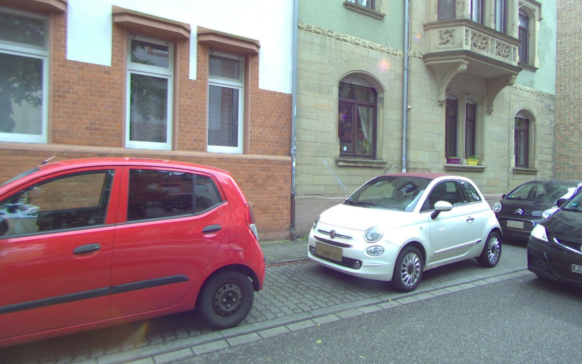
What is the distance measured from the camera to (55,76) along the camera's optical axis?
206 inches

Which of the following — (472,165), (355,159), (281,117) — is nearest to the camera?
(281,117)

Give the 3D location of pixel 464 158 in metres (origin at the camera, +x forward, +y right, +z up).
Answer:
(10.58, 5.29, 0.68)

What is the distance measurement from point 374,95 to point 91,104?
6.59 metres

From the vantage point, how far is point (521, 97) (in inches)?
493

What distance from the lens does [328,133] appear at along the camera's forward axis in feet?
26.3

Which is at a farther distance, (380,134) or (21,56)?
(380,134)

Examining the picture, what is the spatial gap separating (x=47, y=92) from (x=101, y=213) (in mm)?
3691

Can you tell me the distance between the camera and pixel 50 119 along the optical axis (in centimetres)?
520

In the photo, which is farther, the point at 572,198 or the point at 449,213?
the point at 572,198

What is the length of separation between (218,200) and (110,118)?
138 inches

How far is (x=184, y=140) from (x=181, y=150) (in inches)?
9.2

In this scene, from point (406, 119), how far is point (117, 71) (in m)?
6.92

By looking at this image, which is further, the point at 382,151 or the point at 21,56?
the point at 382,151

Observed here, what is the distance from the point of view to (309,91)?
7758mm

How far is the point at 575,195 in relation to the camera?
5551 mm

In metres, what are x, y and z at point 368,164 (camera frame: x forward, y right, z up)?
(8.71, 1.96, 0.42)

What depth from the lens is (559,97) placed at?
59.6 feet

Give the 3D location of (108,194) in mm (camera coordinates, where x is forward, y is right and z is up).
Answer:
(2771, -1476, -95)

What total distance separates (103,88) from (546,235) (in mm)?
7068

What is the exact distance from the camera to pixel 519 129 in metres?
13.4

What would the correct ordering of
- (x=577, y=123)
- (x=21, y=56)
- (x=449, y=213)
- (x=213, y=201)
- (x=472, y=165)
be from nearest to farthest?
1. (x=213, y=201)
2. (x=449, y=213)
3. (x=21, y=56)
4. (x=472, y=165)
5. (x=577, y=123)

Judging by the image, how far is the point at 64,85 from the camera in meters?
5.27
